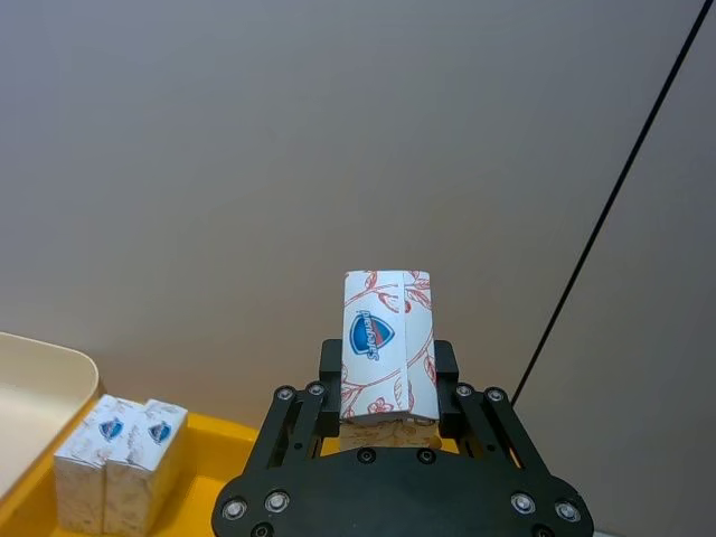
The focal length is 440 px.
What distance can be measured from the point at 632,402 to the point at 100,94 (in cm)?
48.0

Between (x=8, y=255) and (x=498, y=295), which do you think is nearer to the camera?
(x=498, y=295)

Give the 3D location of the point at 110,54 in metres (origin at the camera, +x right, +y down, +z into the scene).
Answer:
(-0.167, -0.144, 0.291)

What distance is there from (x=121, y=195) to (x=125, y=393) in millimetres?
223

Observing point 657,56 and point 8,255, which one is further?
point 8,255

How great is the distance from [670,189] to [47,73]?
42.8cm

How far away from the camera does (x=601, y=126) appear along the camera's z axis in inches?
10.68

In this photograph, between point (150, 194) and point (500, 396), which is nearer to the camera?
point (500, 396)

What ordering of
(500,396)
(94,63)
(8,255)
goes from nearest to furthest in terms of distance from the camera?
(500,396) → (94,63) → (8,255)

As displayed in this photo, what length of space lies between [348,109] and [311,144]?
36 millimetres

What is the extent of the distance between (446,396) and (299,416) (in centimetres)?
5.1

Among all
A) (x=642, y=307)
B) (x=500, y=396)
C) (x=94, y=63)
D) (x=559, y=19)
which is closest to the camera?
(x=500, y=396)

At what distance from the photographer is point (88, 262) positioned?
37.8 cm

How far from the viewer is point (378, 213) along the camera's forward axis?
0.320 m

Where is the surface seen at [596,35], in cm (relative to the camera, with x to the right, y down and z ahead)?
(13.6, -13.4, 24.9)

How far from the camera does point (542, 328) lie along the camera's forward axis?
1.142 feet

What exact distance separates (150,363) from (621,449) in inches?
17.64

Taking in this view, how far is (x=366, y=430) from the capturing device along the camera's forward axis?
0.150 metres

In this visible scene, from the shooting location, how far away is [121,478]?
1.054ft

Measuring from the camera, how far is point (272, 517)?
0.347 feet

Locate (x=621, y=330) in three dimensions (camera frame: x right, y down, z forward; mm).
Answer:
(202, 48, 338)

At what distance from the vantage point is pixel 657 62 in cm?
25.1

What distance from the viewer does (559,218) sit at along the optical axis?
0.303 metres
